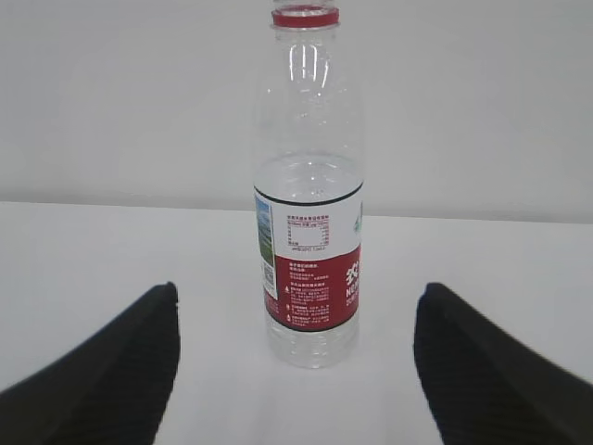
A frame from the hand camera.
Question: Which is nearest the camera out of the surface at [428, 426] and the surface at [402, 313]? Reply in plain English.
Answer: Looks like the surface at [428, 426].

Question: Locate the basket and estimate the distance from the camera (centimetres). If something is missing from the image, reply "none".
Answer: none

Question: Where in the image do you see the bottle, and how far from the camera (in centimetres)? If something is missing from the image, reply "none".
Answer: [310, 185], 22.9 centimeters

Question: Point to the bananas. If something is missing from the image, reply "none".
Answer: none

